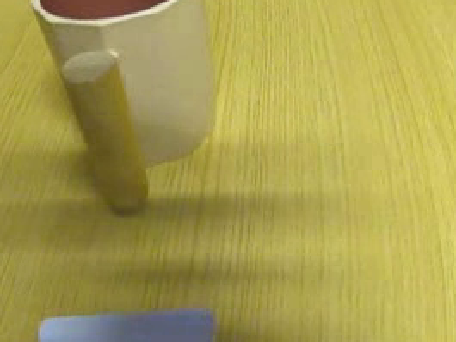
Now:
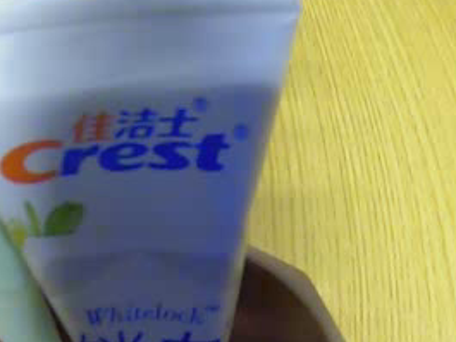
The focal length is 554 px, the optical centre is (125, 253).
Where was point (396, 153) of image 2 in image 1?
[302, 14]
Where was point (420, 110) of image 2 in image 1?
out of view
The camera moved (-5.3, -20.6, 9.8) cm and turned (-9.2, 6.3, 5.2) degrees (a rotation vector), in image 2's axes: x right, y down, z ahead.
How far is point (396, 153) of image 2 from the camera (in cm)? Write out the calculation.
Same point in image 1: (302, 14)
Lens distortion: too large to triangulate
Depth ≈ 22.6 cm
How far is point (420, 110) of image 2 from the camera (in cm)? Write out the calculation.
Same point in image 1: out of view, so can't triangulate
Depth ≈ 23.3 cm
